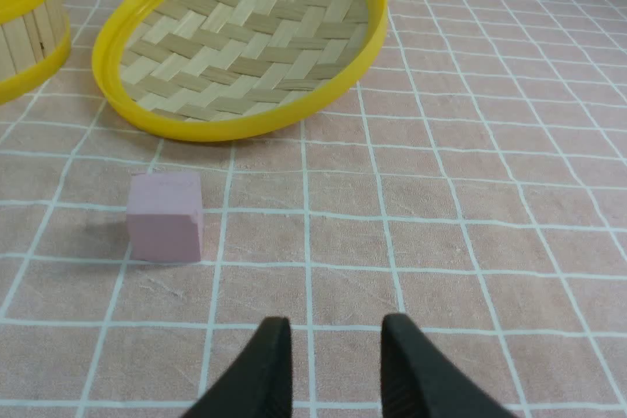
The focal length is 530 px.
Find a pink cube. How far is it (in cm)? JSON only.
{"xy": [165, 198], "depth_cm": 26.8}
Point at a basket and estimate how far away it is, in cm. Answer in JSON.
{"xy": [219, 68], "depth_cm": 41.4}
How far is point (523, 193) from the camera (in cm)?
35.5
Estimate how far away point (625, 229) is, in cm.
33.7
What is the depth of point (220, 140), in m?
0.348
